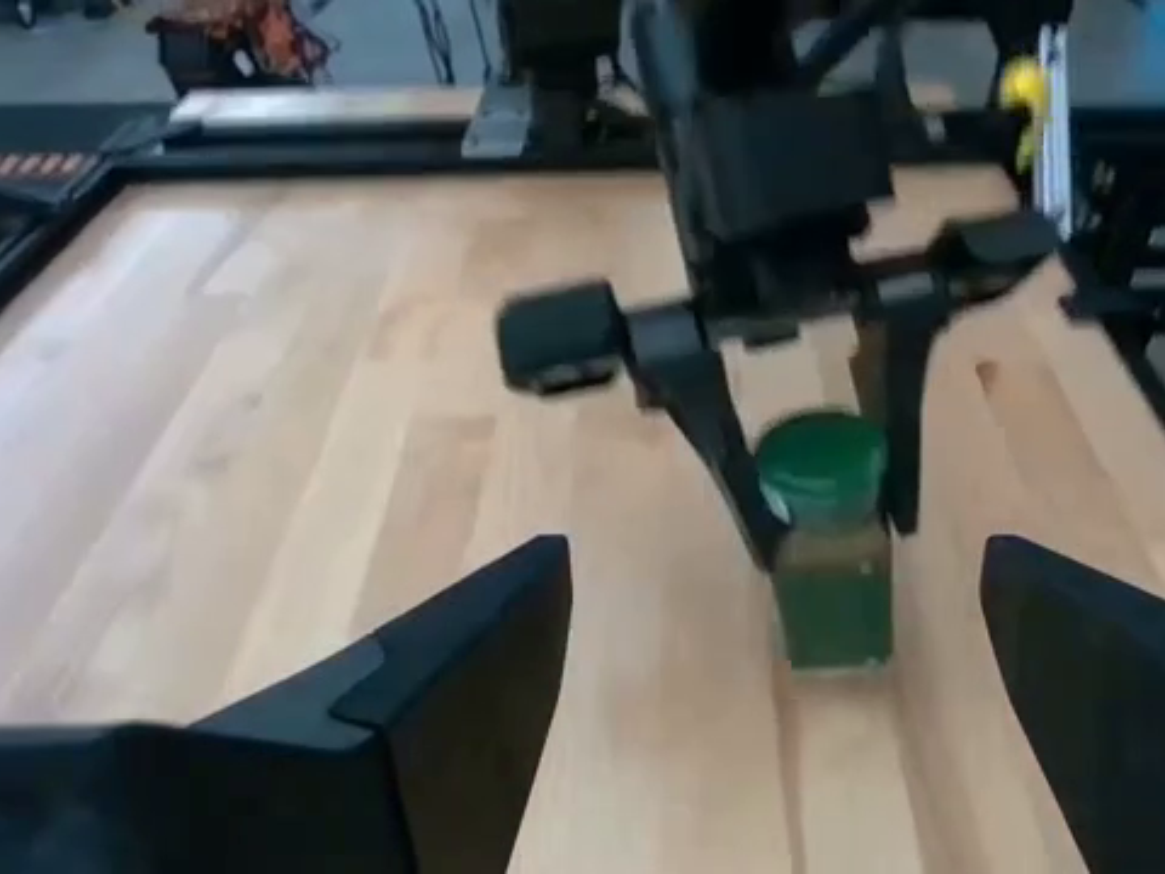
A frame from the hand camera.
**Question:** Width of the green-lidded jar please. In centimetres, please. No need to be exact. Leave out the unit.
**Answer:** 3

